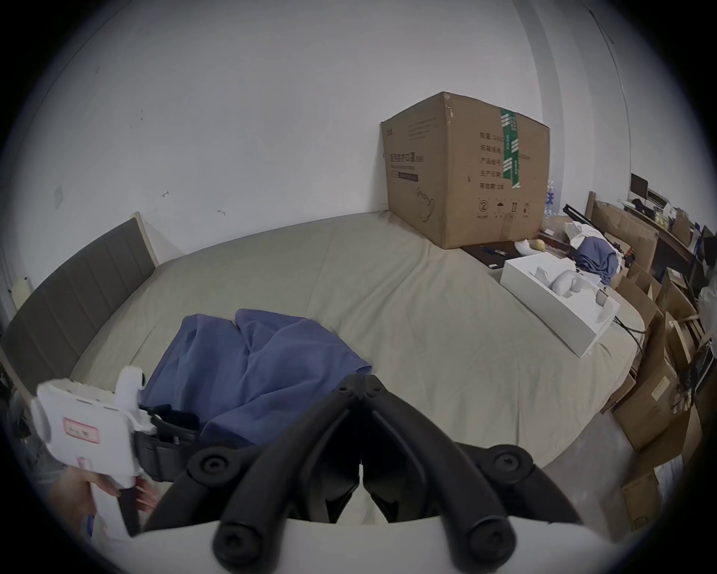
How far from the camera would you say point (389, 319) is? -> 39.7 centimeters.
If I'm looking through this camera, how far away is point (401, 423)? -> 6.6 centimeters.
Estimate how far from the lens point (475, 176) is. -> 53.2 centimeters.
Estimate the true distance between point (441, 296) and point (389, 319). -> 13.8 centimeters.
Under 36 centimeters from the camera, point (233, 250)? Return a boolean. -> False
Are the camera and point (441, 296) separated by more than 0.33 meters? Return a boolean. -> True
